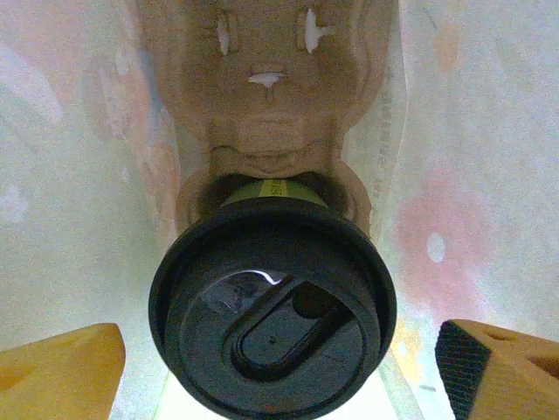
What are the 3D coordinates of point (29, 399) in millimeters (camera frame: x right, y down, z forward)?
(-44, 33, 60)

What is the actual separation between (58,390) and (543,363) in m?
0.099

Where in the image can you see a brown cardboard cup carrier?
[263,79]

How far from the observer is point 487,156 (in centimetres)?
21.2

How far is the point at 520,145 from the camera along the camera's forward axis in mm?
210

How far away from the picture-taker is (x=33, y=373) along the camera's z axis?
6.6 centimetres

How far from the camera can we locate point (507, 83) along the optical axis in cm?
19.6

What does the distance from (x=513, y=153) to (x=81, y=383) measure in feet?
0.809

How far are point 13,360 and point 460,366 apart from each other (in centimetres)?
10.1

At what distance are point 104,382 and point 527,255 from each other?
25.9 cm

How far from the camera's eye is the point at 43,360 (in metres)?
0.070

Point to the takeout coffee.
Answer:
[272,316]

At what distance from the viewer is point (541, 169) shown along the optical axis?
0.706 ft

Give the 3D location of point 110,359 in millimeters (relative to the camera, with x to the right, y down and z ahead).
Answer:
(-43, 38, 88)

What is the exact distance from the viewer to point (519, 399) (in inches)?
2.53

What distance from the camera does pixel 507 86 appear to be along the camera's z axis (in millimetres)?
197
